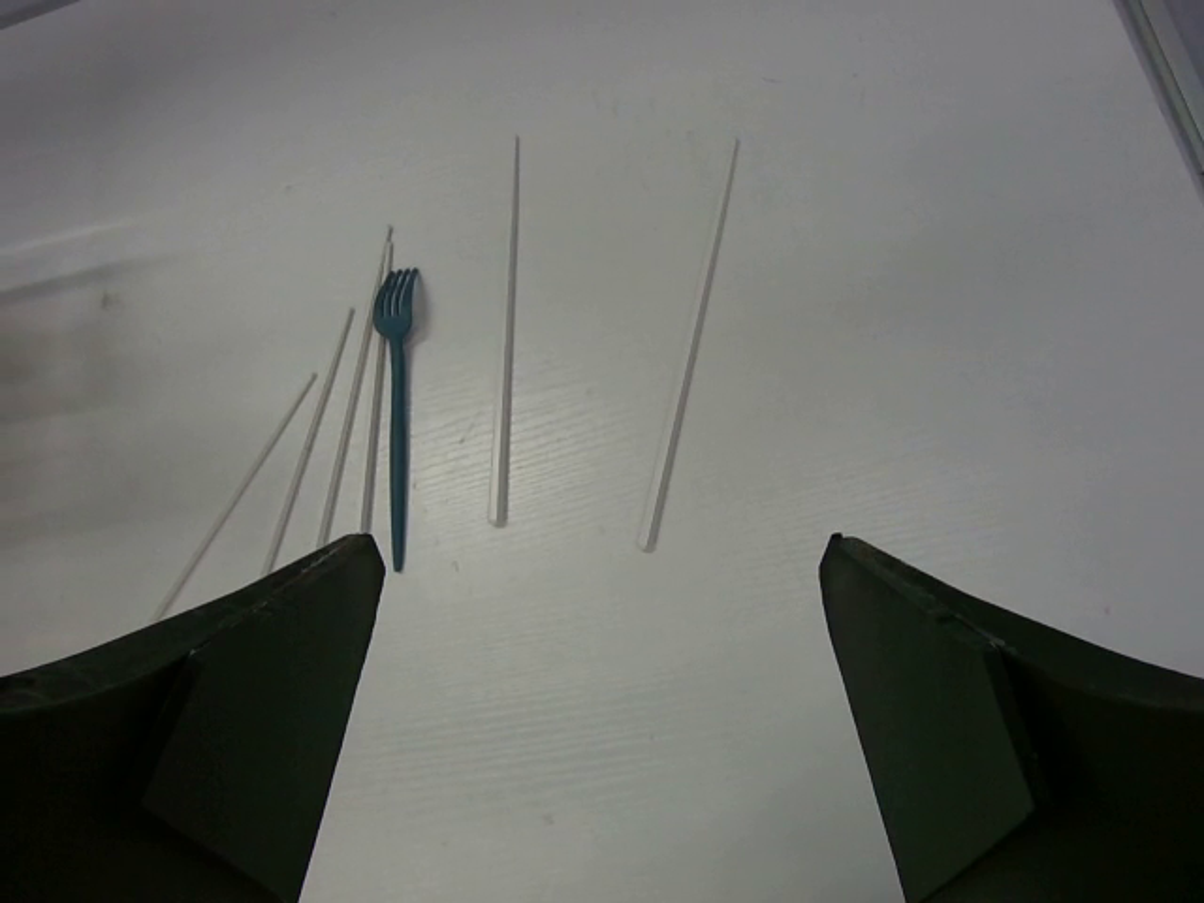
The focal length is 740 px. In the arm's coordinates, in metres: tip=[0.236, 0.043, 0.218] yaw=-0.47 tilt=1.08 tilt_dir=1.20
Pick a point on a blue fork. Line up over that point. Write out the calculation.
Blue fork: at (397, 405)
Spot straight below the gripper: (693, 588)
Error right in the picture ≈ -0.159 m
Error up in the picture ≈ 0.102 m
Picture right, in the arm's axes = (cos(yaw), sin(yaw)) = (cos(-0.47), sin(-0.47)) = (0.892, -0.453)
Picture up, in the arm's axes = (-sin(yaw), cos(yaw)) = (0.453, 0.892)
Move = error right · picture right + error up · picture up = -0.159 · (0.892, -0.453) + 0.102 · (0.453, 0.892) = (-0.096, 0.163) m
New position = tip + move = (0.236, 0.043) + (-0.096, 0.163) = (0.140, 0.206) m
Length of the move = √((-0.096)² + 0.163²) = 0.189 m
Lined up to begin with (within 0.02 m)? 0.189 ≥ 0.02, so no
